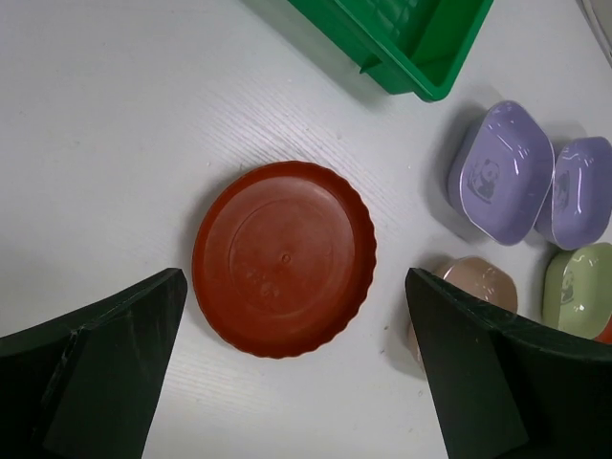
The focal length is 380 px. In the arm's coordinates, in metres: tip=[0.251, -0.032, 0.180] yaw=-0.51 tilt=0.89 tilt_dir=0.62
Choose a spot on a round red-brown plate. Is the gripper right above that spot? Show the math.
Round red-brown plate: pixel (283, 262)
Spot straight below the gripper: (206, 235)
Gap right in the image ≈ 0.069 m
Gap up in the image ≈ -0.030 m
Image right, in the arm's axes = (cos(yaw), sin(yaw)) = (cos(-0.51), sin(-0.51)) = (0.873, -0.488)
Image up, in the arm's axes = (-sin(yaw), cos(yaw)) = (0.488, 0.873)
Move = gap right * image right + gap up * image up = 0.069 * (0.873, -0.488) + (-0.030) * (0.488, 0.873) = (0.046, -0.060) m
Goal = tip + move = (0.251, -0.032) + (0.046, -0.060) = (0.297, -0.092) m
Length of the move = sqrt(0.046^2 + (-0.060)^2) = 0.076 m
Lined up (within 0.02 m)? 0.076 >= 0.02, so no
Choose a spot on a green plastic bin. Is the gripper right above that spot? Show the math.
Green plastic bin: pixel (411, 45)
Spot straight below the gripper: (206, 235)
Gap right in the image ≈ 0.207 m
Gap up in the image ≈ 0.177 m
Image right, in the arm's axes = (cos(yaw), sin(yaw)) = (cos(-0.51), sin(-0.51)) = (0.873, -0.488)
Image up, in the arm's axes = (-sin(yaw), cos(yaw)) = (0.488, 0.873)
Move = gap right * image right + gap up * image up = 0.207 * (0.873, -0.488) + 0.177 * (0.488, 0.873) = (0.267, 0.054) m
Goal = tip + move = (0.251, -0.032) + (0.267, 0.054) = (0.518, 0.022) m
Length of the move = sqrt(0.267^2 + 0.054^2) = 0.272 m
Lined up (within 0.02 m)? 0.272 >= 0.02, so no
